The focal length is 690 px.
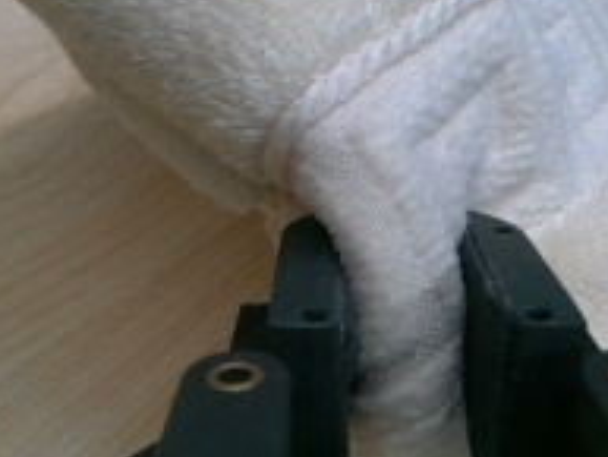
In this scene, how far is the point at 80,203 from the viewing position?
7.63 inches

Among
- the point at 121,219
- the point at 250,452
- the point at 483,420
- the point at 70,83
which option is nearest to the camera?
the point at 250,452

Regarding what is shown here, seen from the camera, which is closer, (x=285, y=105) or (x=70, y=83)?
(x=285, y=105)

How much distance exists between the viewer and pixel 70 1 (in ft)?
0.260

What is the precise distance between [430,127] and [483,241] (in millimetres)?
17

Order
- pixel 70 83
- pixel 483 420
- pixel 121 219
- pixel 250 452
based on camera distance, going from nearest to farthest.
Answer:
pixel 250 452 → pixel 483 420 → pixel 121 219 → pixel 70 83

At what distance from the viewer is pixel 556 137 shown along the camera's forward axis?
120mm

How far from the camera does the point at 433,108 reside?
9.3cm

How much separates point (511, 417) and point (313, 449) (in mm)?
23

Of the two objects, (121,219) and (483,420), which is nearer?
(483,420)

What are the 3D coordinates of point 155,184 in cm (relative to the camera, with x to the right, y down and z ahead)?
(-4.4, -1.3, 20.4)

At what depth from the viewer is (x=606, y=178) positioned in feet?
0.465

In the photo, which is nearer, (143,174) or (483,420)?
(483,420)

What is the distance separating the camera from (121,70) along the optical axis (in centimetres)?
8.6

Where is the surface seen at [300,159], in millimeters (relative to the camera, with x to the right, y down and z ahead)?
(0, -9, 87)

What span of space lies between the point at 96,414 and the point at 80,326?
0.077 ft

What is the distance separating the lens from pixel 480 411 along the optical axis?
8.5 centimetres

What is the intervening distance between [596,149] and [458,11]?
6.3 centimetres

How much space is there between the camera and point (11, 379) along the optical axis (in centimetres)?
16.1

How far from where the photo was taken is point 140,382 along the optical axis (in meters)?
0.168

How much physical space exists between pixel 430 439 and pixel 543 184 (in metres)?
0.051

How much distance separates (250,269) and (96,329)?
0.045 m

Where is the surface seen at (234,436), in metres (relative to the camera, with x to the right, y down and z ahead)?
(-0.006, 0.018, 0.060)
